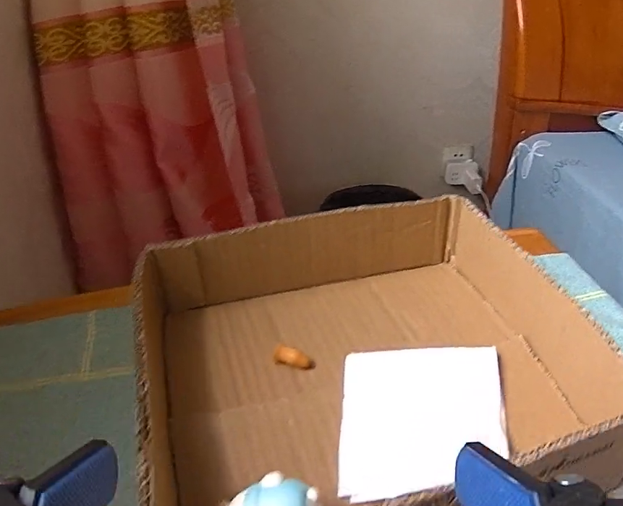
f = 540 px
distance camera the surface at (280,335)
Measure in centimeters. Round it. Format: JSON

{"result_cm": 38}

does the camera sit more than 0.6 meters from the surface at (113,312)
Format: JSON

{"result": false}

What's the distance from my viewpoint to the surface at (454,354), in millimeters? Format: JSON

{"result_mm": 334}

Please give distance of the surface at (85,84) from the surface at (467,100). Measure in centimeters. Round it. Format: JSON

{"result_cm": 93}

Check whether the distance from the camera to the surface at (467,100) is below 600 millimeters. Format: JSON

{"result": false}

